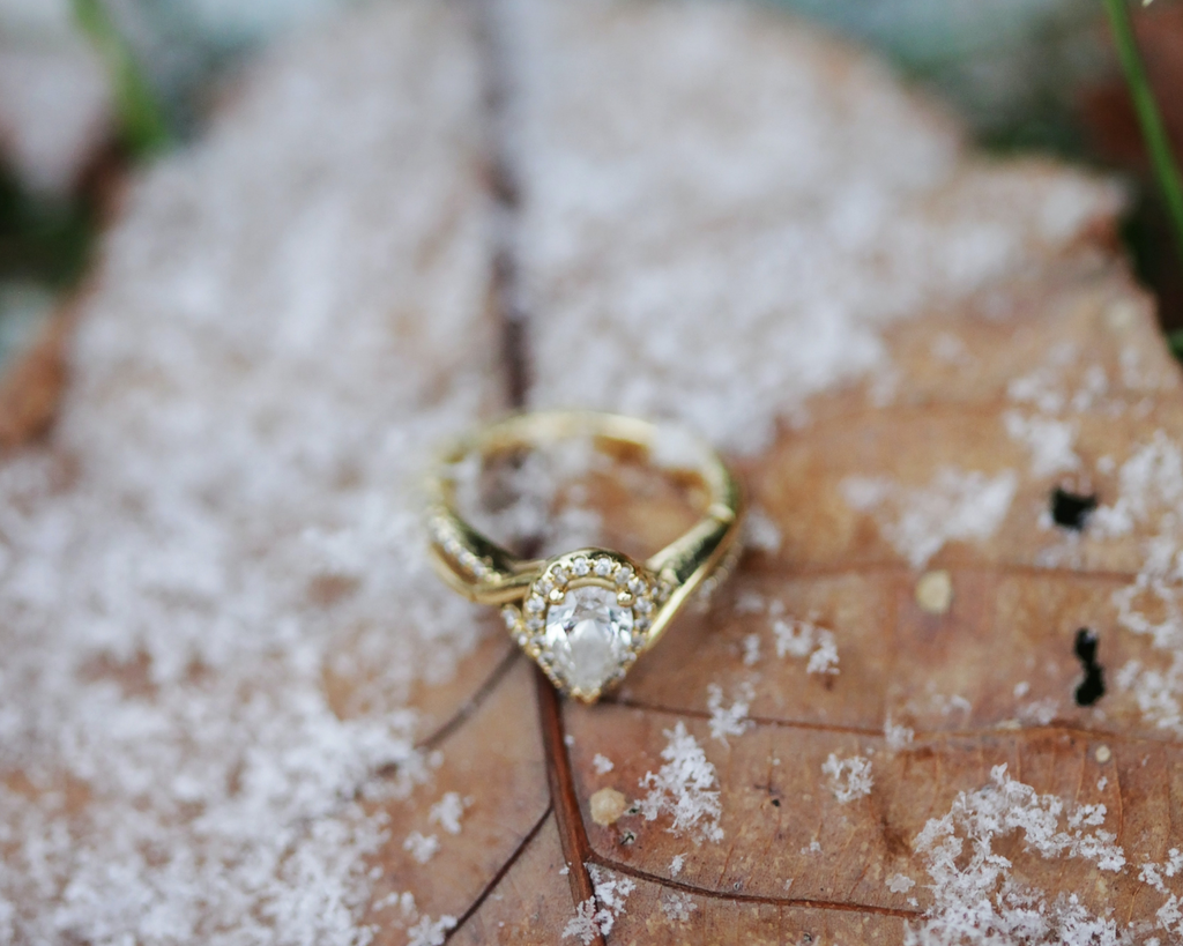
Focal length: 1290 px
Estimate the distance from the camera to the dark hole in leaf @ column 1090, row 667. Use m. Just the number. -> 0.080
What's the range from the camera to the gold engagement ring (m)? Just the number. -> 0.083
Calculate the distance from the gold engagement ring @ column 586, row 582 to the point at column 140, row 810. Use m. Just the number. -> 0.032
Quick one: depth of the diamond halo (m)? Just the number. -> 0.082
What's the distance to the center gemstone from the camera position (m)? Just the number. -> 0.081
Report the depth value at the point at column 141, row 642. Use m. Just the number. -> 0.091
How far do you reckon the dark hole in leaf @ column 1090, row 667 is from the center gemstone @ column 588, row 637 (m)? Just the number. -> 0.031
